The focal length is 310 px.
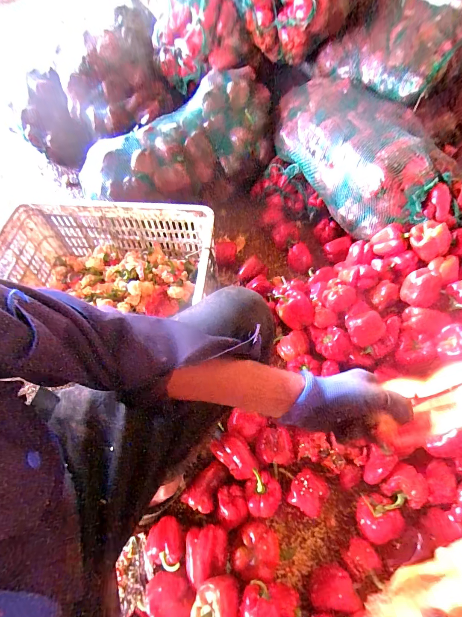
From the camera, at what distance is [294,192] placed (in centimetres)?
109.5

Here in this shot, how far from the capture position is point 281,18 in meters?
1.04

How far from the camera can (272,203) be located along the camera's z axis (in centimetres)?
114.7

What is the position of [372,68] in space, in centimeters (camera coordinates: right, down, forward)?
(46.9, -79.0, 107.0)

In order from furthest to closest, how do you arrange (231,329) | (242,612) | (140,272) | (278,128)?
1. (278,128)
2. (140,272)
3. (242,612)
4. (231,329)

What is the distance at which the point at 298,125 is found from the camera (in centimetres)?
104.8

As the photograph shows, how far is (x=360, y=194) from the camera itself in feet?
2.92

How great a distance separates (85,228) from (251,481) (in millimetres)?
767

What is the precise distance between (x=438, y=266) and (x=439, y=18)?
87.7 centimetres

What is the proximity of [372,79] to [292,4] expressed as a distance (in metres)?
0.34

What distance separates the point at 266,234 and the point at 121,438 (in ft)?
3.07

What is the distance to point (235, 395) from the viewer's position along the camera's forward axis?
0.36m

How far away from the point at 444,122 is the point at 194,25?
3.148 ft

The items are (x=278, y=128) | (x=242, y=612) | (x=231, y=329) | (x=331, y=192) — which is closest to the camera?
(x=231, y=329)

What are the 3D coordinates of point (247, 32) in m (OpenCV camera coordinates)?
(0.056, -0.971, 1.150)

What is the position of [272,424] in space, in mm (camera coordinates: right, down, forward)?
(94, 268, 689)

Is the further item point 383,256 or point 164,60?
point 164,60

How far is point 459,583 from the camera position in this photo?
0.667 feet

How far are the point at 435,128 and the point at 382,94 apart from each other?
0.982 ft

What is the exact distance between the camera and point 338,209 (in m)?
0.97

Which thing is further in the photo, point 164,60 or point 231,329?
point 164,60

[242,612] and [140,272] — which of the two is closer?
[242,612]

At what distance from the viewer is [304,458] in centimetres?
67.3
